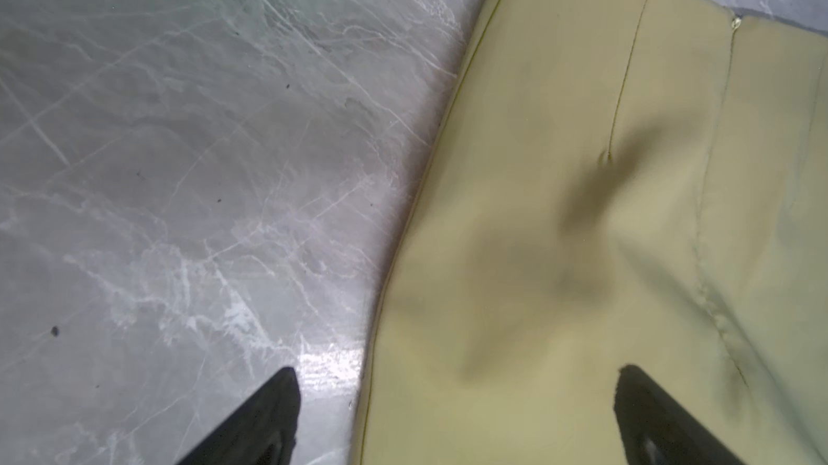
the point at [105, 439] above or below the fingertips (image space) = below
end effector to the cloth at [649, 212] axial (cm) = 10.9
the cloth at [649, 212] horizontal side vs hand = right
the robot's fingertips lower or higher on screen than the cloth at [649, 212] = lower
